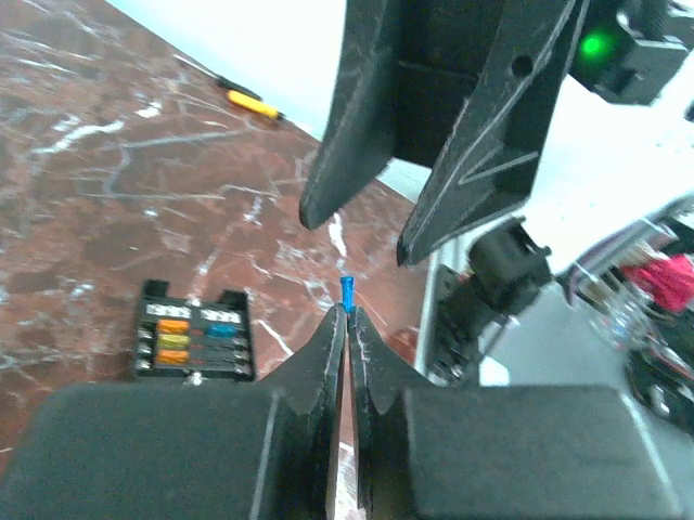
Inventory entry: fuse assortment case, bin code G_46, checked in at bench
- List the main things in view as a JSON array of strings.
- ["dark gripper jaws", "small blue piece", "black forked gripper finger", "small black case with coloured parts", "yellow and black handled screwdriver", "reddish-brown marbled surface", "green light"]
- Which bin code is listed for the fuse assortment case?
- G_46
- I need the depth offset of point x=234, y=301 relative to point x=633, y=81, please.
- 4.8 in
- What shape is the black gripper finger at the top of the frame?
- It's forked, with two tapered prongs and a gap between them.
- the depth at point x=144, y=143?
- 18.7 in
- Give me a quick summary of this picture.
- A wrist-camera view of dark gripper jaws holding a small blue piece over a reddish-brown marbled surface, with a small black case of coloured parts, a screwdriver and other robot hardware around.
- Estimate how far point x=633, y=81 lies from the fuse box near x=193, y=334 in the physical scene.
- 12.9 in
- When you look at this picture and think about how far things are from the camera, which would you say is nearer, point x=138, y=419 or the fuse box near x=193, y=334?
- Point x=138, y=419
